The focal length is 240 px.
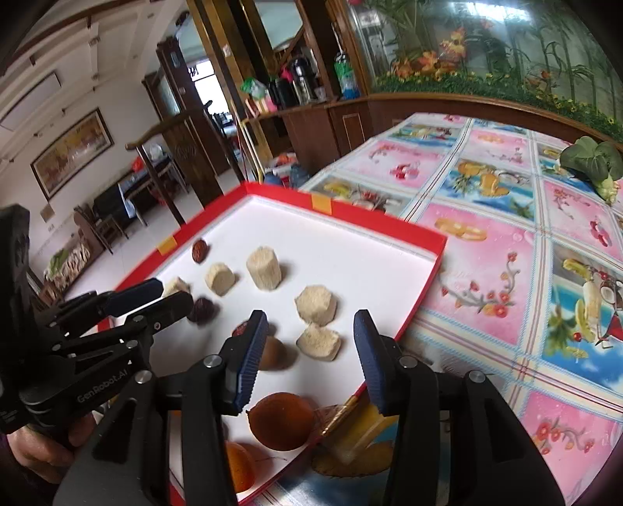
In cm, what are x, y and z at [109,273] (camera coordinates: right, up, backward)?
(-253.0, -21.0, -224.7)

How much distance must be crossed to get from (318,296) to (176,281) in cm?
13.8

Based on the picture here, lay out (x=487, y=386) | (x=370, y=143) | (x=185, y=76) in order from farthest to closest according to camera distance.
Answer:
(x=185, y=76), (x=370, y=143), (x=487, y=386)

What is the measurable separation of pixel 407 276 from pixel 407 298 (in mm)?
20

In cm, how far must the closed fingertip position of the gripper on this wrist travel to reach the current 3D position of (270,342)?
2.9

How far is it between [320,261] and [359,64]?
53.95 inches

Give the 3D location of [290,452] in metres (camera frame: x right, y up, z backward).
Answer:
(-0.010, -0.108, -0.098)

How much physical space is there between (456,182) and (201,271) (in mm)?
314

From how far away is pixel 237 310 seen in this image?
0.183 meters

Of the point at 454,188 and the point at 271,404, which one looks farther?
the point at 454,188

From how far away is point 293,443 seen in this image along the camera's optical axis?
0.088 m

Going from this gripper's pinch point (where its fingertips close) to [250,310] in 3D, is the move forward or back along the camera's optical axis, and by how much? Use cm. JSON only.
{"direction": "forward", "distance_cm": 5.1}

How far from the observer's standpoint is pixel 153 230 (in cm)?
264.5

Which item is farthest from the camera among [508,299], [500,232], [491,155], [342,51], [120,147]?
[120,147]

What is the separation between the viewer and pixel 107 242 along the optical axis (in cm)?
274.6

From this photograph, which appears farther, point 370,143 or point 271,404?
point 370,143

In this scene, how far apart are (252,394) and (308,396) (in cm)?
3.6

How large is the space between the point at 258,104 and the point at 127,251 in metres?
2.462

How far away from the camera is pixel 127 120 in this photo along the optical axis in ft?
9.707

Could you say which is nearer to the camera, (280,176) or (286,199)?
(286,199)

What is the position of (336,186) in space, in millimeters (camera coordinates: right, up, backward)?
(35, 89, -295)

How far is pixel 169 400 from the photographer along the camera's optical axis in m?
0.060

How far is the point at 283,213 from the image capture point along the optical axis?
0.881ft

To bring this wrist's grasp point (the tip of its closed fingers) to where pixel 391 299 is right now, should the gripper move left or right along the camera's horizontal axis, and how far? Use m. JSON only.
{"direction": "right", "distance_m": 0.056}

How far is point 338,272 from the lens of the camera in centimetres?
18.8

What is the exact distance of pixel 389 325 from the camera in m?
0.143

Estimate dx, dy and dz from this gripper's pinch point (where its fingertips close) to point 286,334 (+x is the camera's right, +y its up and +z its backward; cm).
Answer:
(-1.7, -1.7, -2.9)
